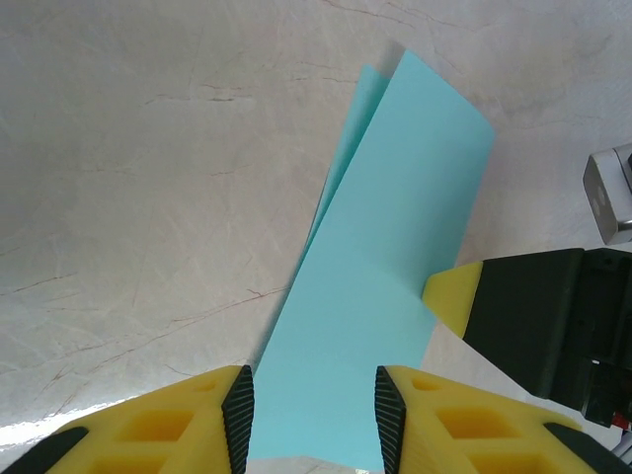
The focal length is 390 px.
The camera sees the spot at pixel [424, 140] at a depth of 21.1 centimeters.
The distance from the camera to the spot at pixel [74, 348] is 12.7 centimeters.
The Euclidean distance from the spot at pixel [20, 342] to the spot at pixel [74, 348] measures 1.5 centimeters.
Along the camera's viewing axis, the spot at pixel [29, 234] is 11.6 centimeters out.
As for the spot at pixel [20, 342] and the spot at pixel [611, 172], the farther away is the spot at pixel [611, 172].
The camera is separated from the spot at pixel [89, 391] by 13.1 centimeters.
